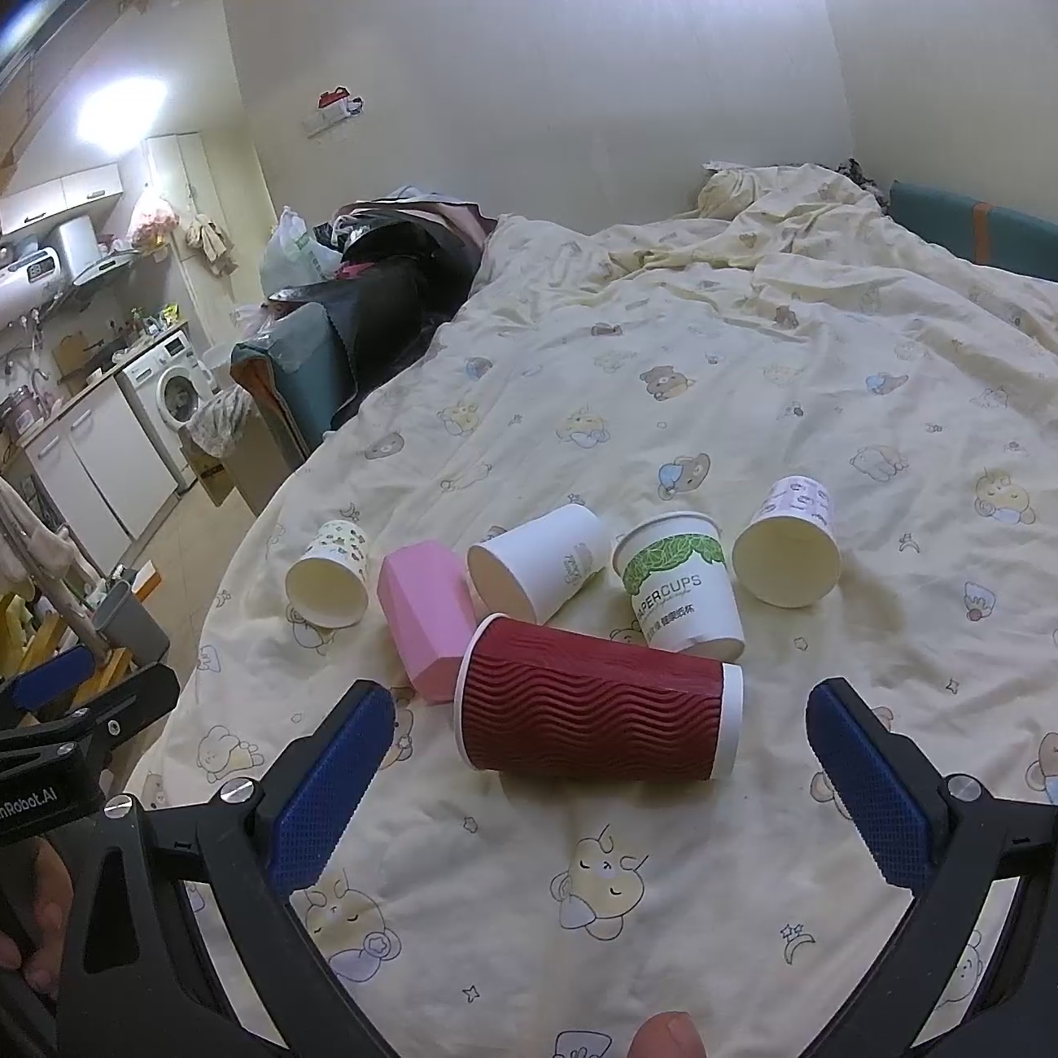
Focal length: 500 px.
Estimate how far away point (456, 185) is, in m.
1.262
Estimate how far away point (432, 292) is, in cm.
106.4
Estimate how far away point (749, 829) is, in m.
0.210
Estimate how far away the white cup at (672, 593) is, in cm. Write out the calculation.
True size ~ 5.8 cm
Opposite edges: (632, 604), (729, 579)
Apparent size = sqrt((729 - 632)**2 + (604 - 579)**2) = 100 px
Distance = focal length * true size / apparent size = 500 * 5.8 / 100 = 29.0 cm
